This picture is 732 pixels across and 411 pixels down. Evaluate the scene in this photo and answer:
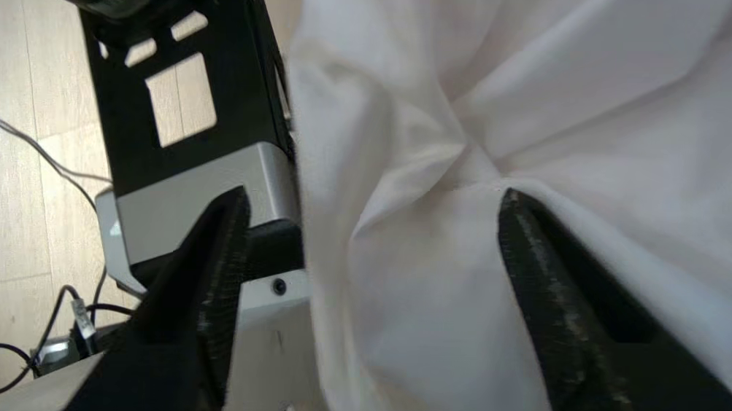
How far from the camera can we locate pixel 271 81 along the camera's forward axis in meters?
0.365

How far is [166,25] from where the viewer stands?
0.387 metres

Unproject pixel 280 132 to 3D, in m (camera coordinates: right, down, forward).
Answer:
(-0.065, -0.054, 0.352)

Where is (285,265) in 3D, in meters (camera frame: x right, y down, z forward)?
(-0.059, 0.044, 0.338)

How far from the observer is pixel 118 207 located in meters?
0.379

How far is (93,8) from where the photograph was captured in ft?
1.145

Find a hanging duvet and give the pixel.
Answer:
(490,140)

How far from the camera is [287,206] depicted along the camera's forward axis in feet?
1.080

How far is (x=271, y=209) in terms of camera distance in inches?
12.81

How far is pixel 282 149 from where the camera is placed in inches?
13.82

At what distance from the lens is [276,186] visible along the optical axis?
0.333 metres
